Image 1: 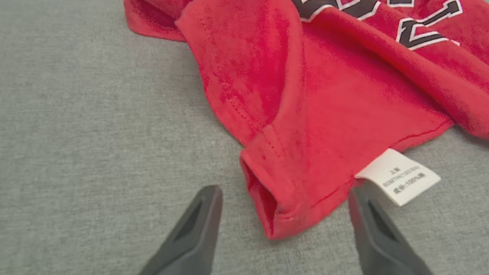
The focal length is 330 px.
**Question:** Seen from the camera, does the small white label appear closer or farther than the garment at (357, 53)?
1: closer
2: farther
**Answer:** 1: closer

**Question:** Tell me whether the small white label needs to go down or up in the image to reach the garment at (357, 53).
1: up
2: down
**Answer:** 1: up

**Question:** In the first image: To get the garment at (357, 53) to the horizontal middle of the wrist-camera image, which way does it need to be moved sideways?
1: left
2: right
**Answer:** 1: left

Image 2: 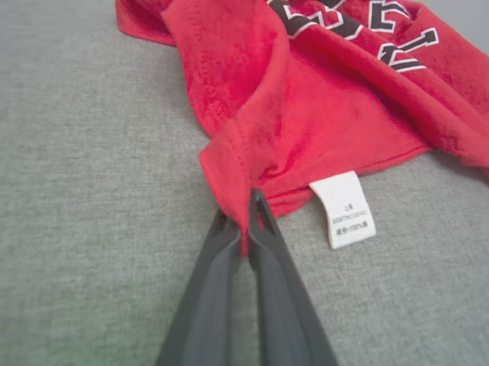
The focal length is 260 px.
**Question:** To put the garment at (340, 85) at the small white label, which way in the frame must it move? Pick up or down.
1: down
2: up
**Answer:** 1: down

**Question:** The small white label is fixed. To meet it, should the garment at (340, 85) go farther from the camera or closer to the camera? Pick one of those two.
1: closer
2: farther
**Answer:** 1: closer

